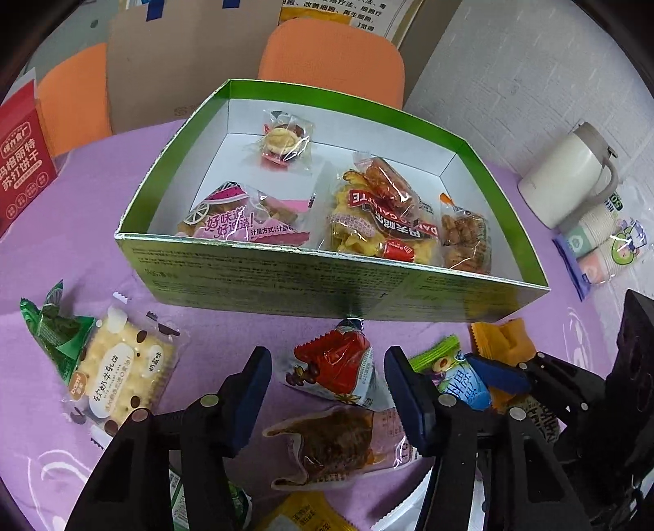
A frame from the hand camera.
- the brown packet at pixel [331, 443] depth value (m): 0.107
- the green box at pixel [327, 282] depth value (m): 0.116
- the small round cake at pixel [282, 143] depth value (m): 0.201
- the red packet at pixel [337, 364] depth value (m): 0.113
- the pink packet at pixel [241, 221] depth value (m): 0.113
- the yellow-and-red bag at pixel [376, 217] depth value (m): 0.167
